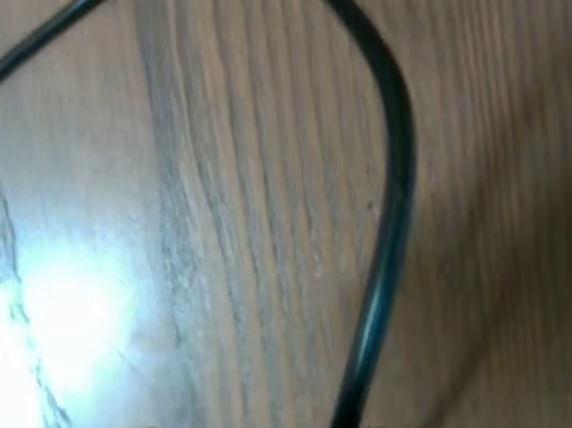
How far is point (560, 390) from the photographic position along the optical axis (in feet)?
0.583

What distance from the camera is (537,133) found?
17.7 cm

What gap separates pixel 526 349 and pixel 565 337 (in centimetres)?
1.2

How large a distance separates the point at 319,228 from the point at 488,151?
54 millimetres

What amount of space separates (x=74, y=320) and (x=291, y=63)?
10.1cm

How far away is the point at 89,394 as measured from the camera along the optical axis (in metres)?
0.178

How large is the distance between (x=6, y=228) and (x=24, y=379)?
0.047m

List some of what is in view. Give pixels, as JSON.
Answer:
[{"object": "black cable", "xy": [400, 162]}]

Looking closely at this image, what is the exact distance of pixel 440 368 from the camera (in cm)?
17.8

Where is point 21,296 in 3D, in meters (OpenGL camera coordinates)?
(-0.081, -0.025, -0.178)

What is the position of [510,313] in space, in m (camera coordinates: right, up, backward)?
(0.066, -0.030, -0.177)

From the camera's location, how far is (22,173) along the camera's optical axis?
17.8 cm

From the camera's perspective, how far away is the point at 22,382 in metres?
0.178

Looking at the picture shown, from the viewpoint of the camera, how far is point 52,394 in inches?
7.00

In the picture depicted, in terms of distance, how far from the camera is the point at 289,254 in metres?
0.178
